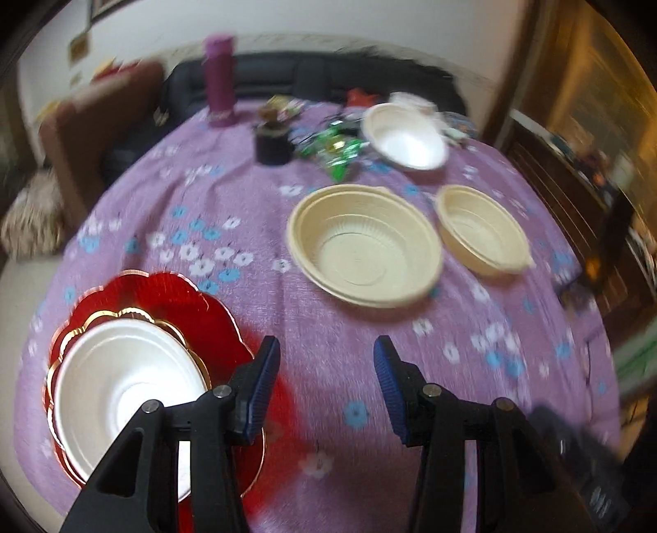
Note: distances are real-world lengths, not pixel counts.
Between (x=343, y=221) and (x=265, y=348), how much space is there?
0.199 metres

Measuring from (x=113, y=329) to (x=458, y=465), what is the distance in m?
0.210

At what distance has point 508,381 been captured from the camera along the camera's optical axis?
0.640 feet

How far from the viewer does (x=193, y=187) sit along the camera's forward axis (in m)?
0.304

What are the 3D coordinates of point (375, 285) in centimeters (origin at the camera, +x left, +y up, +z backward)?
(-4.8, -0.9, -24.9)

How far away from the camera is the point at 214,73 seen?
33.9cm

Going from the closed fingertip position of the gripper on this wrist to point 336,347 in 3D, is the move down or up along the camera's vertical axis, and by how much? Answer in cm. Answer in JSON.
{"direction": "down", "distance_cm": 2.6}

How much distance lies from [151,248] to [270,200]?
0.525 ft

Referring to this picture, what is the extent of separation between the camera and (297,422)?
6.52 inches

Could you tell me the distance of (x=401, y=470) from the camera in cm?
14.8

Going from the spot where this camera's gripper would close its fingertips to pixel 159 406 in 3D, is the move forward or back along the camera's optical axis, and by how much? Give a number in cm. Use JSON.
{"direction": "back", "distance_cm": 6.6}

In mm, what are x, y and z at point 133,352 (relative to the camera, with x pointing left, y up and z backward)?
(148, -58, -143)

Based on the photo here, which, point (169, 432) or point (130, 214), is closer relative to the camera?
point (169, 432)

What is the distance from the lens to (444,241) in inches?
11.05

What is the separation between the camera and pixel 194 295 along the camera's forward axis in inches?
6.52

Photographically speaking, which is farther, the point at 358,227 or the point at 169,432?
the point at 358,227

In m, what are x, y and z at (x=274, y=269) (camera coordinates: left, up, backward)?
(0.052, 0.006, -0.244)

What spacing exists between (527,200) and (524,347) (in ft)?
1.218

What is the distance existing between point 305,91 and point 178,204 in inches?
48.11

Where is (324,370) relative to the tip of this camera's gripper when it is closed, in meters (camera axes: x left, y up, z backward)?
(0.002, -0.042, -0.064)

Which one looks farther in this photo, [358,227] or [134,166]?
[134,166]

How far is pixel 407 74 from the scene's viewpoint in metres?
1.063

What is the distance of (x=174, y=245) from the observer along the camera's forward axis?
0.247 metres

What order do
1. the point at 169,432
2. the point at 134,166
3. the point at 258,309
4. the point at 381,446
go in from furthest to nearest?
the point at 134,166 → the point at 258,309 → the point at 381,446 → the point at 169,432

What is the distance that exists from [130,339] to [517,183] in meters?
0.709

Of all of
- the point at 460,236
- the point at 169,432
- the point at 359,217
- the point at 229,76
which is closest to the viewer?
the point at 169,432

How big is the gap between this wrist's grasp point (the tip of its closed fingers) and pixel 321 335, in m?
0.084
